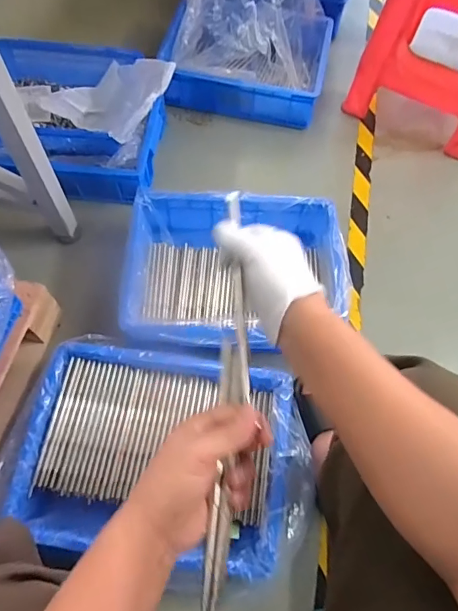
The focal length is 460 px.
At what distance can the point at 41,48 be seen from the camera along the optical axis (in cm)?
106.9

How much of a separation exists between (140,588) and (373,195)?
103.8 cm

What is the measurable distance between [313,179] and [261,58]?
36.1 centimetres

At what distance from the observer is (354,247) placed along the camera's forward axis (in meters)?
1.06

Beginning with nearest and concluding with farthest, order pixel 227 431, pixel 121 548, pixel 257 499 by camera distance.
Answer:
pixel 121 548 < pixel 227 431 < pixel 257 499

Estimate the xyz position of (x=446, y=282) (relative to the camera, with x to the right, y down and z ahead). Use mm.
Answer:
(522, -56, 1101)

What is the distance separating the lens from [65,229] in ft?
3.19

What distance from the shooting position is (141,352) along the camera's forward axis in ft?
2.64

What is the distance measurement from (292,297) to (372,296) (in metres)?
0.91

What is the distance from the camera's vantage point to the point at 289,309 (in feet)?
1.17

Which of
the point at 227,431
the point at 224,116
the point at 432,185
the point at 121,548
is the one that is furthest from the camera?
the point at 224,116

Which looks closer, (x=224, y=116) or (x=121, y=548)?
(x=121, y=548)

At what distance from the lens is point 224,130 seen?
3.925 ft

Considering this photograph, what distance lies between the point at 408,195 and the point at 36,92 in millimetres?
902

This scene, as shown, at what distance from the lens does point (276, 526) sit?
680 millimetres

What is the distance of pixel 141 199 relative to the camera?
93.1cm

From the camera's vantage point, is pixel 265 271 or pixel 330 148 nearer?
pixel 265 271

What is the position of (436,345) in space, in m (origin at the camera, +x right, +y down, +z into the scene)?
(0.527, 0.101, 1.165)

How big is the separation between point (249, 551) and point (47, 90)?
105.3 centimetres

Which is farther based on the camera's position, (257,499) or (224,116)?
(224,116)

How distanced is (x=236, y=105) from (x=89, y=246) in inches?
20.96

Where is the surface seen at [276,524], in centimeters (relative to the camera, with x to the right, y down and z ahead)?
(7.0, 32.6, 68.1)

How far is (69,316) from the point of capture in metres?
1.00
